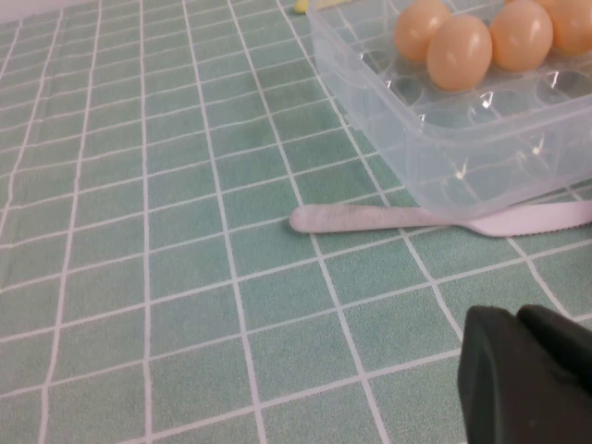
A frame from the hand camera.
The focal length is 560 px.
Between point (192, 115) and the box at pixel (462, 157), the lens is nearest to the box at pixel (462, 157).
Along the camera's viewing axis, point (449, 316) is twenty-seven centimetres out.
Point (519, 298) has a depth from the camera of twenty-seven centimetres.
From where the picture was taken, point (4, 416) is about twenty-eight centimetres away.
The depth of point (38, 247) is thirty-seven centimetres.
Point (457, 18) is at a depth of forty centimetres.
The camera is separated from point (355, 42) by forty-eight centimetres.
